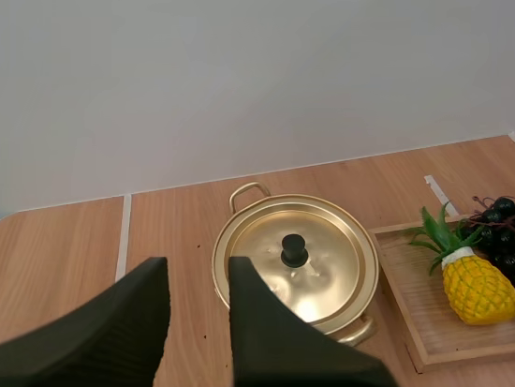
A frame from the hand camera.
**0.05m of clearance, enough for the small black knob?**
Yep

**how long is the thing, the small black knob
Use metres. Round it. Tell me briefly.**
Probably 0.03m.

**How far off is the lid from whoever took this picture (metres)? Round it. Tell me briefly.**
0.37m from the camera.

